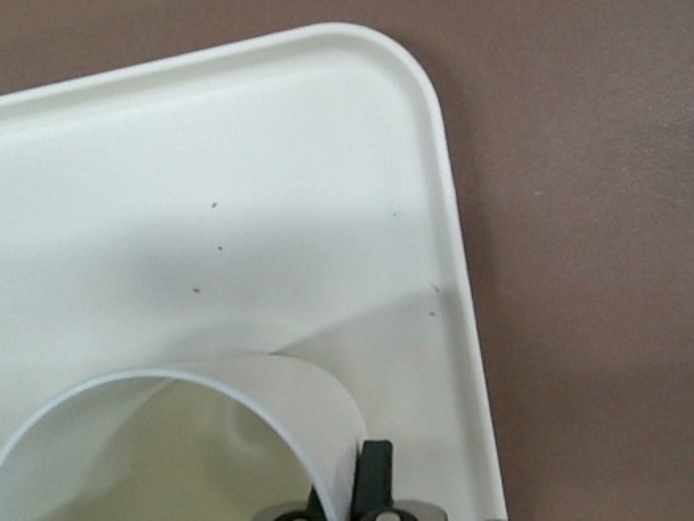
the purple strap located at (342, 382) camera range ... Purple strap not visible
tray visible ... Yes
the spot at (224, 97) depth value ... 20 cm
